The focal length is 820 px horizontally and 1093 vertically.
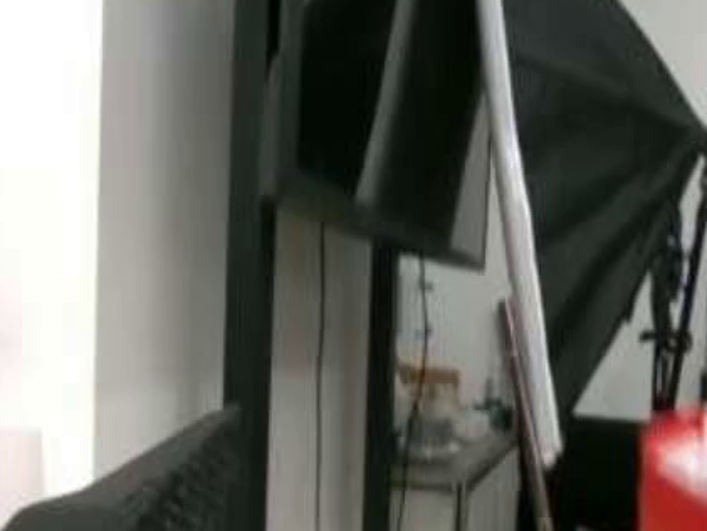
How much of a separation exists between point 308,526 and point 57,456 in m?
0.369

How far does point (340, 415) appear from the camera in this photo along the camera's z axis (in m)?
1.188

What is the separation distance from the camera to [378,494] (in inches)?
51.05

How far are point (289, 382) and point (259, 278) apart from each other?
17.0 cm

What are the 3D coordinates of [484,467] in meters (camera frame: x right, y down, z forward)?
(0.334, 0.386, 2.015)

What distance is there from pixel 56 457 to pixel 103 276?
0.136m

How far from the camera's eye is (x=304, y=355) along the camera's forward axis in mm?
1059

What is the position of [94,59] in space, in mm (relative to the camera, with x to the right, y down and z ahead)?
(-231, -138, 827)

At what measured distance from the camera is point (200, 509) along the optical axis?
4.28 inches

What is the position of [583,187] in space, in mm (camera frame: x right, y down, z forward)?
(362, -93, 1250)

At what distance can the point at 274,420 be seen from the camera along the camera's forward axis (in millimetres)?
973

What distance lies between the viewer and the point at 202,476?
11.0cm

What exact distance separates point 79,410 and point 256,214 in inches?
8.79

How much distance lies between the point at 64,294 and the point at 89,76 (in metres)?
0.154

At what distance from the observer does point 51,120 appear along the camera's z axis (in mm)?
836

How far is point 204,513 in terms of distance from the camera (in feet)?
0.362

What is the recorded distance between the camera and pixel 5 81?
2.802ft
